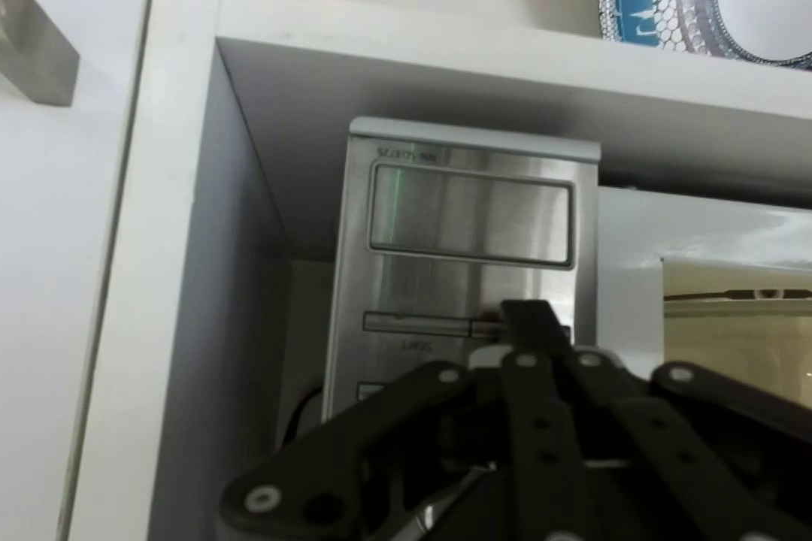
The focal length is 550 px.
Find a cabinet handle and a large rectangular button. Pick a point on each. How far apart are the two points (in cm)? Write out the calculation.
Cabinet handle: at (4, 28), depth ≈ 12.7 cm
Large rectangular button: at (378, 321), depth ≈ 17.3 cm
Difference in the image plane ≈ 10.9 cm
Depth difference = 17.3 - 12.7 = 4.6 cm
Straight-line distance = √(difference in the image plane² + depth difference²) = √(10.9² + 4.6²) = 11.8 cm
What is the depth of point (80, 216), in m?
0.15
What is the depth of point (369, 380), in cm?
17.1
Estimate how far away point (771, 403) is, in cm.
11.0
